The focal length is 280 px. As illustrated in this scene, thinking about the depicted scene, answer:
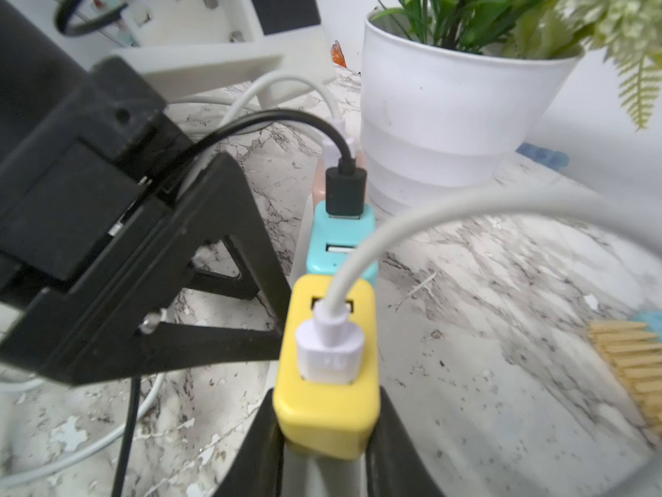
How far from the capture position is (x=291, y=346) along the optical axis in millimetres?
75

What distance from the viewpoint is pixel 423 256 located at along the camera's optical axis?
0.210 m

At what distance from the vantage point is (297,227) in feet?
0.715

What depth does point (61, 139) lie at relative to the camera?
2.25 inches

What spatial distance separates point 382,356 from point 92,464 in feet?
0.463

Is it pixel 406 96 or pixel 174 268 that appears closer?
pixel 174 268

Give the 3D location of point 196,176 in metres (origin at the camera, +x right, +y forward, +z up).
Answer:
(-0.041, 0.082, 0.020)

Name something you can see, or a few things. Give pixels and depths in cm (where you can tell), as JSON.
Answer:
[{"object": "white plug", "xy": [329, 353]}, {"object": "teal charger", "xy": [341, 245]}, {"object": "yellow charger", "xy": [327, 421], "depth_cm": 6.7}, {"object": "black plug", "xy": [343, 193]}]

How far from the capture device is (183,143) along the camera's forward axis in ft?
0.271

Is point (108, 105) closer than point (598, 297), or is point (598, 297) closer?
point (108, 105)

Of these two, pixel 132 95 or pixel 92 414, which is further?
pixel 92 414

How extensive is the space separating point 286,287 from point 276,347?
2.3cm

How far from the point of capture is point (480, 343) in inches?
6.65

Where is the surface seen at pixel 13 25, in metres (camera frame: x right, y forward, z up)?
(-0.070, 0.057, 0.045)

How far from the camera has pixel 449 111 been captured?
155 mm

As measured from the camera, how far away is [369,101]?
0.186 m

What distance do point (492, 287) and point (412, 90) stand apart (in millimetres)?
132

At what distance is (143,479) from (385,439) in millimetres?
111
